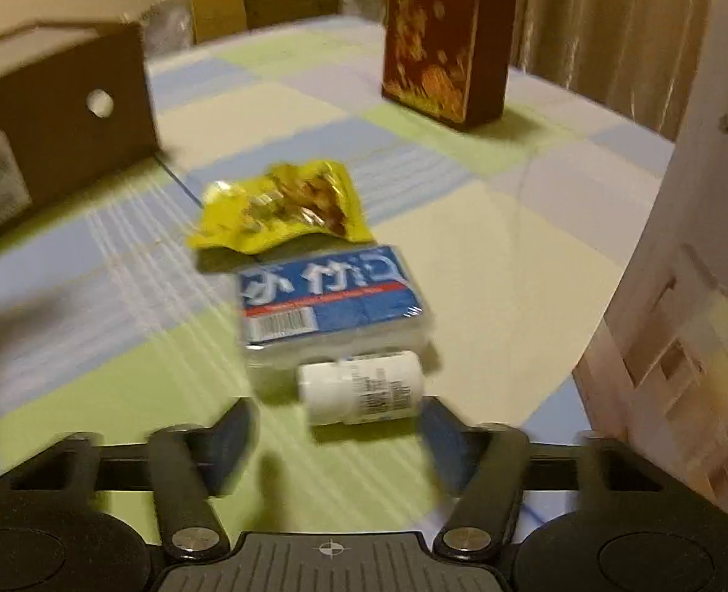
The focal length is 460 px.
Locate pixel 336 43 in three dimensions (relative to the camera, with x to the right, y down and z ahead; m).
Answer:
(-0.034, -0.365, 0.596)

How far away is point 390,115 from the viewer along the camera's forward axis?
412 mm

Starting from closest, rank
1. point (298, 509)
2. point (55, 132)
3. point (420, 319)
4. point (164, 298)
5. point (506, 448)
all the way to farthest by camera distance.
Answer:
point (506, 448)
point (298, 509)
point (420, 319)
point (164, 298)
point (55, 132)

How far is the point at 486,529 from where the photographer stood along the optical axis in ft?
0.199

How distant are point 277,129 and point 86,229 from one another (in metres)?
0.189

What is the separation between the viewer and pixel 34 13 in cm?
113.7

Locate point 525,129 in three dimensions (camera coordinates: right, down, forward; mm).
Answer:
(159, -160, 411)

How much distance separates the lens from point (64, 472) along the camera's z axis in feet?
0.234

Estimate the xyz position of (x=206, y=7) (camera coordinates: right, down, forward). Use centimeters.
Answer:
(-45.3, -86.4, 112.3)

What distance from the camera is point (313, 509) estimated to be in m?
0.163

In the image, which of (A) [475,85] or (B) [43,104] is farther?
(A) [475,85]

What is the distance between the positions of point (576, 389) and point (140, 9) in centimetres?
196.7

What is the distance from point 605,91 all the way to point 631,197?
1.190 m

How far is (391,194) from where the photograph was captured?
316mm

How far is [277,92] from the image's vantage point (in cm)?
45.3

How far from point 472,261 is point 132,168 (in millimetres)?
280

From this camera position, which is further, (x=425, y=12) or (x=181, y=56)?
(x=181, y=56)

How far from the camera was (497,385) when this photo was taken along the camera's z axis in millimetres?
208

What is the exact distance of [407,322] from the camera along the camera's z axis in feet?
0.643

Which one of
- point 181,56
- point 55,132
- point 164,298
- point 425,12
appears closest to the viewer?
point 164,298

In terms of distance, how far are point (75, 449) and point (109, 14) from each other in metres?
1.942

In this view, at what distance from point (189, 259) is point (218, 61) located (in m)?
0.417

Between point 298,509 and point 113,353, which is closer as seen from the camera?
point 298,509
